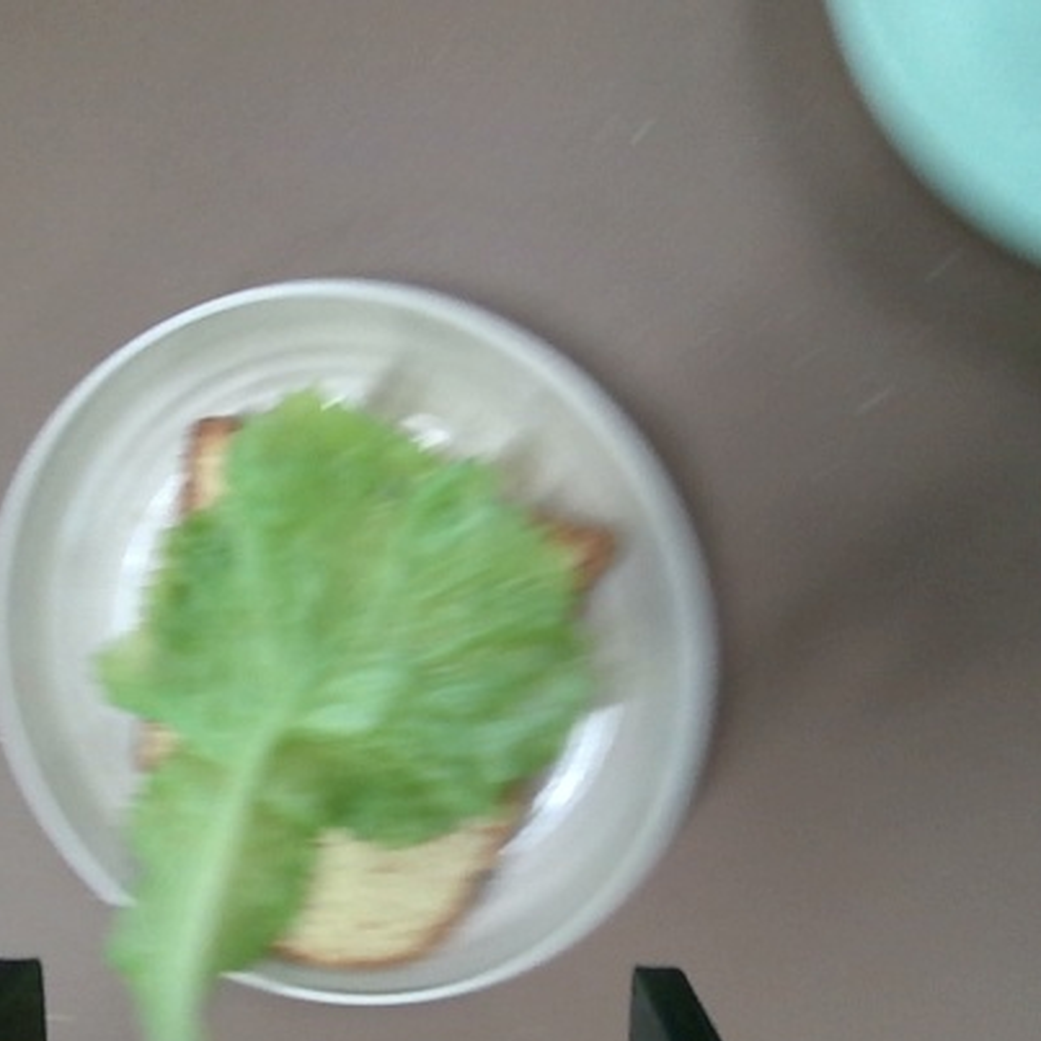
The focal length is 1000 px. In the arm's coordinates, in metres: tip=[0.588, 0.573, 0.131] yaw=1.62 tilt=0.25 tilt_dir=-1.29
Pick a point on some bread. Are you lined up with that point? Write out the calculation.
Bread: at (396, 892)
Where the gripper would land: (454, 800)
Error right in the image ≈ -0.019 m
Error up in the image ≈ -0.032 m
Image right, in the arm's axes = (cos(yaw), sin(yaw)) = (cos(1.62), sin(1.62)) = (-0.049, 0.999)
Image up, in the arm's axes = (-sin(yaw), cos(yaw)) = (-0.999, -0.049)
Move = error right × image right + error up × image up = -0.019 × (-0.049, 0.999) + (-0.032) × (-0.999, -0.049) = (0.033, -0.017) m
Target = tip + move = (0.588, 0.573) + (0.033, -0.017) = (0.621, 0.556) m
Length of the move = √(0.033² + (-0.017)²) = 0.037 m
Lined up (within 0.02 m)? 0.037 ≥ 0.02, so no
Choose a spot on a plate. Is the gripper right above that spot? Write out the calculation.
Plate: at (628, 750)
Where the gripper would land: (454, 800)
Error right in the image ≈ 0.041 m
Error up in the image ≈ 0.007 m
Image right, in the arm's axes = (cos(yaw), sin(yaw)) = (cos(1.62), sin(1.62)) = (-0.049, 0.999)
Image up, in the arm's axes = (-sin(yaw), cos(yaw)) = (-0.999, -0.049)
Move = error right × image right + error up × image up = 0.041 × (-0.049, 0.999) + 0.007 × (-0.999, -0.049) = (-0.009, 0.041) m
Target = tip + move = (0.588, 0.573) + (-0.009, 0.041) = (0.579, 0.614) m
Length of the move = √((-0.009)² + 0.041²) = 0.042 m
Lined up (within 0.02 m)? 0.042 ≥ 0.02, so no
